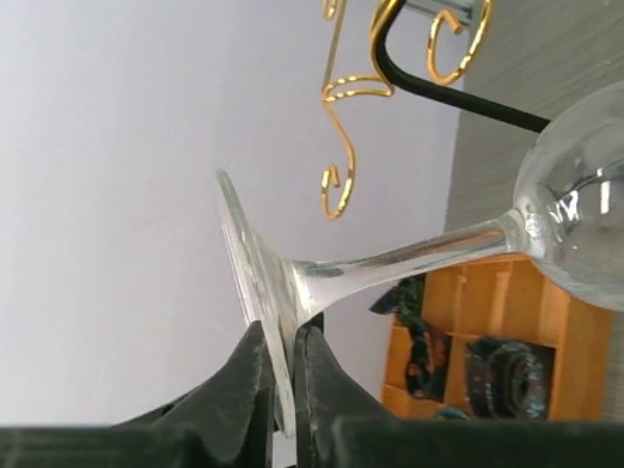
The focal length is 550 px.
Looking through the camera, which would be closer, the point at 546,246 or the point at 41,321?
the point at 546,246

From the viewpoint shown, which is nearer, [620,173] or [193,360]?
[620,173]

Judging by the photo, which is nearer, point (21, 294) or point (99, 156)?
point (21, 294)

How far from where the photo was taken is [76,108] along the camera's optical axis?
2.400 feet

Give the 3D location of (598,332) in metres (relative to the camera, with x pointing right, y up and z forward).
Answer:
(0.254, -0.088, 0.491)

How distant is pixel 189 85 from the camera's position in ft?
2.561

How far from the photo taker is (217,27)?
31.62 inches

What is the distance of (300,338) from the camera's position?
0.431 feet

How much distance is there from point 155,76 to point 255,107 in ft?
0.471

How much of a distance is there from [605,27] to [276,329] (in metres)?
0.608

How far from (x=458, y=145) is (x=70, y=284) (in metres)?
0.581

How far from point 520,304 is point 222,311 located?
0.386m

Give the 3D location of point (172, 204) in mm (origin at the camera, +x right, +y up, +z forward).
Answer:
(-191, 40, 753)

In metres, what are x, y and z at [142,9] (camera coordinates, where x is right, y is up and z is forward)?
(-0.235, 0.311, 0.775)

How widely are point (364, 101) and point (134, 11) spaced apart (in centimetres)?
35.3

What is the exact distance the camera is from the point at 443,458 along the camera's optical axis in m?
0.032

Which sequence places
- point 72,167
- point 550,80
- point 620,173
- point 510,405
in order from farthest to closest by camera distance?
point 72,167 → point 550,80 → point 510,405 → point 620,173

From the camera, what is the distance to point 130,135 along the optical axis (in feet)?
2.454

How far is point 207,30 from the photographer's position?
2.620ft

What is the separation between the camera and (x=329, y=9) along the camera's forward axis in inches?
33.45

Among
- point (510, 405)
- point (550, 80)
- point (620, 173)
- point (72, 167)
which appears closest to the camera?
point (620, 173)

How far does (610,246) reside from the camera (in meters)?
0.139

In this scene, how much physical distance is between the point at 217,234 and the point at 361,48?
0.365 m
